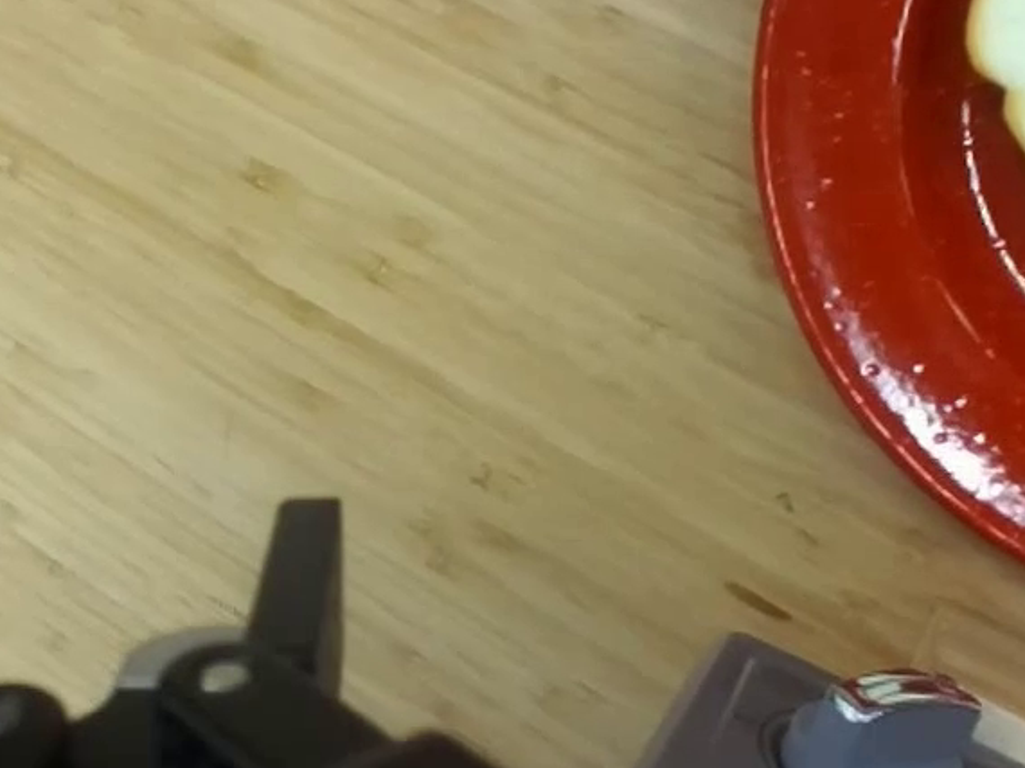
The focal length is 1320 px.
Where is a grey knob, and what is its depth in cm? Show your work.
Pixel: (874, 738)
Opposite edges: (779, 753), (964, 753)
Apparent size = 964 - 779 = 185 px
Real size ≈ 3.5 cm
Depth = focal length * real size / apparent size = 1320 * 3.5 / 185 = 25.0 cm
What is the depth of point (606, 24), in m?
0.360
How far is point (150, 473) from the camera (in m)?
0.441
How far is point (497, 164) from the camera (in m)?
0.378
